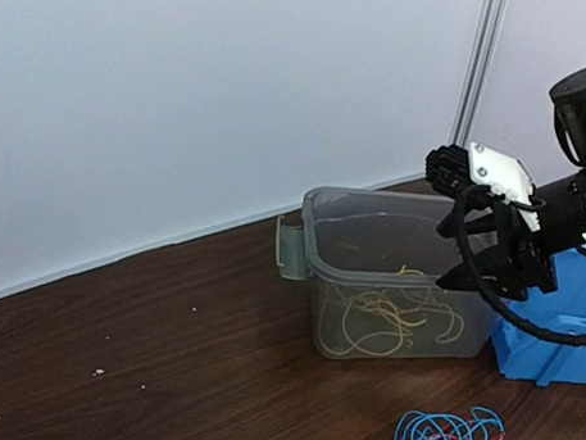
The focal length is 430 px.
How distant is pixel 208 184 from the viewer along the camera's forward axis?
63.2cm

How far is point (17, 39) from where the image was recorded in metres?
0.39

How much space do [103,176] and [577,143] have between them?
1.731ft

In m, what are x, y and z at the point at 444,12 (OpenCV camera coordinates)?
(0.264, -0.383, 0.691)

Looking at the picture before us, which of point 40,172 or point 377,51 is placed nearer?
point 40,172

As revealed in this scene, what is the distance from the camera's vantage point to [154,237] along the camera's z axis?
623 mm

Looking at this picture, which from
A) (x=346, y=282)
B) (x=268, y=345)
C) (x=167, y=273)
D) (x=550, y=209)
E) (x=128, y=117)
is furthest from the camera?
(x=167, y=273)

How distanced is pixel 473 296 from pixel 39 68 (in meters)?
0.53

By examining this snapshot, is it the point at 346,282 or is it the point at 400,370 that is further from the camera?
the point at 400,370

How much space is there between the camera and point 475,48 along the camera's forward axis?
2.555 feet

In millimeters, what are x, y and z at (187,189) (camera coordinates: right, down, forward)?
(-153, -45, 617)

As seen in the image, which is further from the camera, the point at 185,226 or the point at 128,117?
the point at 185,226

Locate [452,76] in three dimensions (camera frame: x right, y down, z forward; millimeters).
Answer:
(311, -292, 791)

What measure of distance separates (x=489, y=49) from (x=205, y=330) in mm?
745

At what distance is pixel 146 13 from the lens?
457 mm

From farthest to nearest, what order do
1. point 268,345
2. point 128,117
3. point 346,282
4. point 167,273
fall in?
1. point 167,273
2. point 128,117
3. point 268,345
4. point 346,282

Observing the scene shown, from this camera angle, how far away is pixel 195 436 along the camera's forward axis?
1.198 ft

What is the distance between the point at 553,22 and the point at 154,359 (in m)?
0.84

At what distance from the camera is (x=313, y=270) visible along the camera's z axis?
1.252 feet

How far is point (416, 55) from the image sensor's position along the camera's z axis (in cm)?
71.2

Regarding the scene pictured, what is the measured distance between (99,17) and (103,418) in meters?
0.43

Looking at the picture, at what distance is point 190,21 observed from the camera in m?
0.49

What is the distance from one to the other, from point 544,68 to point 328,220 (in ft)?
1.78
